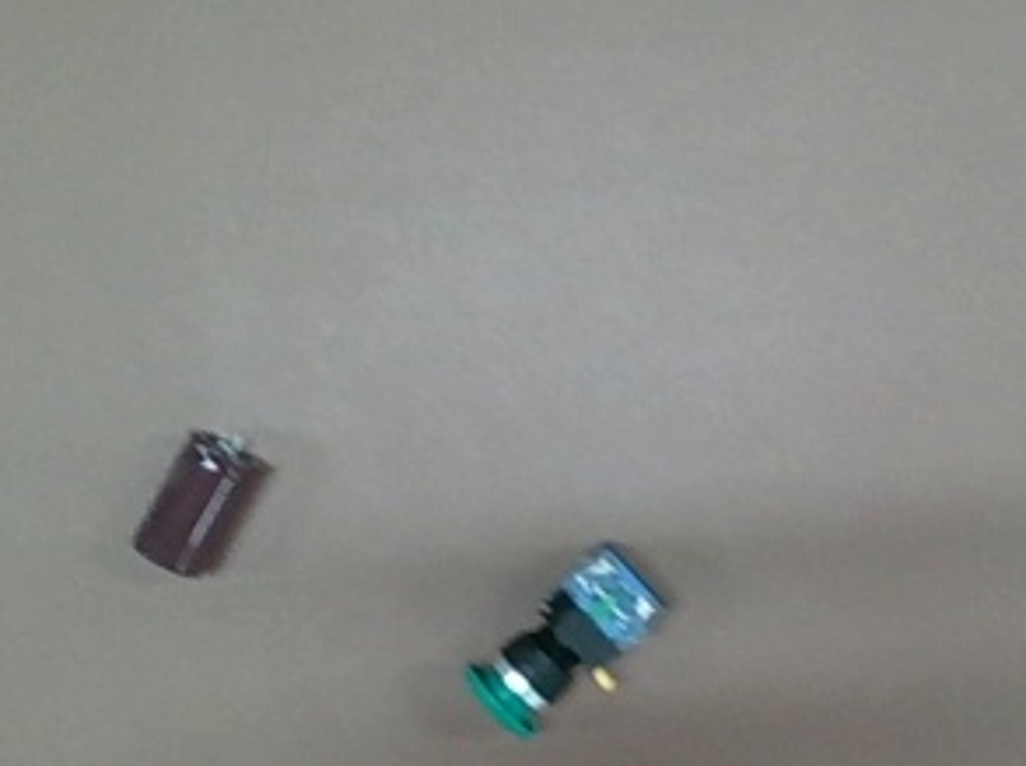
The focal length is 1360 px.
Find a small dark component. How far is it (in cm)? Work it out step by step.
Location: (211, 484)
Endpoints: (168, 570), (237, 440)
Size in the image = √((237 − 168)² + (570 − 440)²) = 147 px
Physical size ≈ 5.6 cm
Depth = focal length × physical size ÷ size in the image = 1360 × 5.6 ÷ 147 = 51.8 cm
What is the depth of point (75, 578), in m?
0.542
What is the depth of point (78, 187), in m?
0.527
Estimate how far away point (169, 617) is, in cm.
54.4
